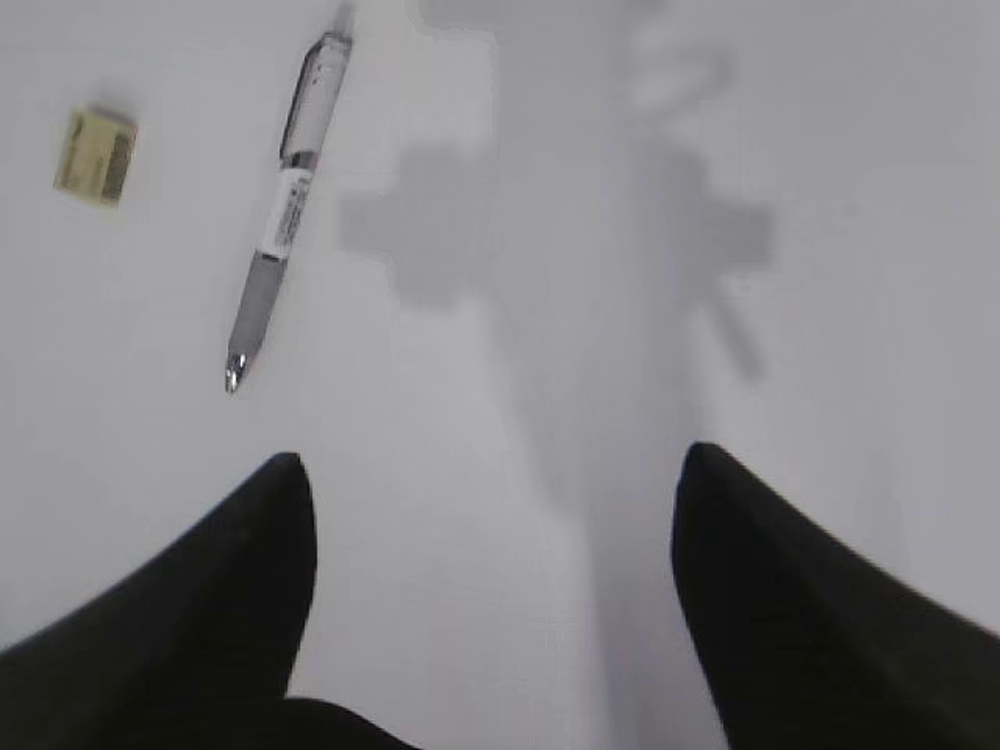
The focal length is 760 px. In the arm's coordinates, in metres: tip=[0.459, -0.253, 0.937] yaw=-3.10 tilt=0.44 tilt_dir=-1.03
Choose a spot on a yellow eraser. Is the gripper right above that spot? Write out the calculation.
Yellow eraser: at (99, 147)
Spot straight below the gripper: (581, 398)
Offset right in the picture ≈ -0.179 m
Offset up in the picture ≈ 0.092 m
Picture right, in the arm's axes = (cos(yaw), sin(yaw)) = (cos(-3.10), sin(-3.10)) = (-0.999, -0.042)
Picture up, in the arm's axes = (-sin(yaw), cos(yaw)) = (0.042, -0.999)
Move = offset right × picture right + offset up × picture up = -0.179 × (-0.999, -0.042) + 0.092 × (0.042, -0.999) = (0.183, -0.084) m
Target = tip + move = (0.459, -0.253) + (0.183, -0.084) = (0.642, -0.337) m
Distance to move = √(0.183² + (-0.084)²) = 0.201 m
Lined up (within 0.02 m)? 0.201 ≥ 0.02, so no
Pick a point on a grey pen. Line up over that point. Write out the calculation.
Grey pen: at (324, 66)
Spot straight below the gripper: (581, 398)
Offset right in the picture ≈ -0.094 m
Offset up in the picture ≈ 0.119 m
Picture right, in the arm's axes = (cos(yaw), sin(yaw)) = (cos(-3.10), sin(-3.10)) = (-0.999, -0.042)
Picture up, in the arm's axes = (-sin(yaw), cos(yaw)) = (0.042, -0.999)
Move = offset right × picture right + offset up × picture up = -0.094 × (-0.999, -0.042) + 0.119 × (0.042, -0.999) = (0.099, -0.115) m
Target = tip + move = (0.459, -0.253) + (0.099, -0.115) = (0.558, -0.368) m
Distance to move = √(0.099² + (-0.115)²) = 0.152 m
Lined up before moving (within 0.02 m)? 0.152 ≥ 0.02, so no
